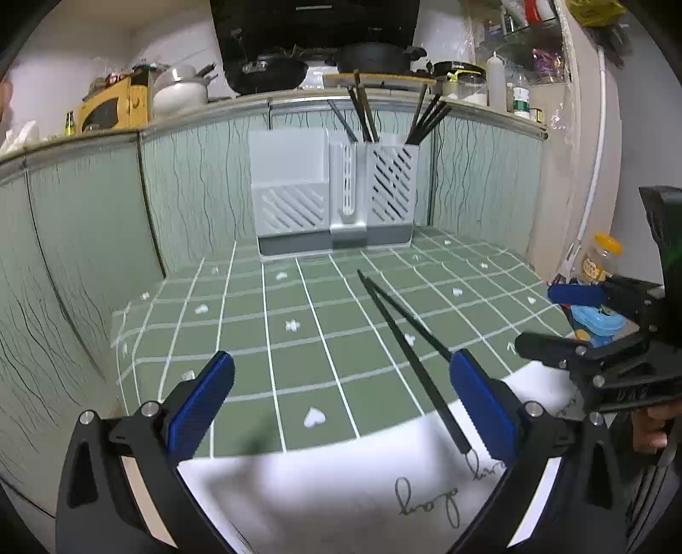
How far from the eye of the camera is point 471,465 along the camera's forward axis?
0.394 feet

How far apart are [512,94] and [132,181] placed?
4.266 feet

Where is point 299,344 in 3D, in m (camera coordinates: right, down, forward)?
(-0.036, 0.054, 0.225)

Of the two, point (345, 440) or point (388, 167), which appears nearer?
point (345, 440)

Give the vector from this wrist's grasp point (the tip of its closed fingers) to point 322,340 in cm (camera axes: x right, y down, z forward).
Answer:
(-1.6, 1.7, 9.9)

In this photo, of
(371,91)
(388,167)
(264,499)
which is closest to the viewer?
(264,499)

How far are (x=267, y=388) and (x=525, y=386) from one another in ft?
0.696

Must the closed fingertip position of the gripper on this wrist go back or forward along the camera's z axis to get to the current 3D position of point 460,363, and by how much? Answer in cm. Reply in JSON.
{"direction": "back", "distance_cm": 3.1}

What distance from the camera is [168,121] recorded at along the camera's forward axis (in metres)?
0.546

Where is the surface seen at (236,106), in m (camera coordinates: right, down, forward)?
(-0.286, -0.483, 0.559)

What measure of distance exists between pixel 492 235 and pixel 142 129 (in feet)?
3.943

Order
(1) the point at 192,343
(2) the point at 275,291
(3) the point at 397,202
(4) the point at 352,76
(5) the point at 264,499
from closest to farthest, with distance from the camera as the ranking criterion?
(5) the point at 264,499
(1) the point at 192,343
(2) the point at 275,291
(3) the point at 397,202
(4) the point at 352,76

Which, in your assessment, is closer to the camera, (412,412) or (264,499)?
(264,499)

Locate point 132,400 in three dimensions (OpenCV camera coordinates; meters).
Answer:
(-0.179, 0.101, 0.155)

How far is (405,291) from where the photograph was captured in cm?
29.7

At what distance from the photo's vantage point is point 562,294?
0.570 ft

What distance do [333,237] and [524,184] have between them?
2.443ft

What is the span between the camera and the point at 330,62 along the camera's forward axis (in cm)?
81.3

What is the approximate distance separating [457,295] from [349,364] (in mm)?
162

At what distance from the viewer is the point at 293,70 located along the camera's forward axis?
27.87 inches

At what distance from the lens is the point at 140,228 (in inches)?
25.62

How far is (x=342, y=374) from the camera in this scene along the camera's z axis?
0.196 meters

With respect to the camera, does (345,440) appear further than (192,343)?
No

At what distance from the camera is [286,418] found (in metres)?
0.160

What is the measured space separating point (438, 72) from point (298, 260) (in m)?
1.093

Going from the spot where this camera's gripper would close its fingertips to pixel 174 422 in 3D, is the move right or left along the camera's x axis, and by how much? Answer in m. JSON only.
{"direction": "left", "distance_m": 0.050}

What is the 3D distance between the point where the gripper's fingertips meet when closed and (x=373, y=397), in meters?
0.072
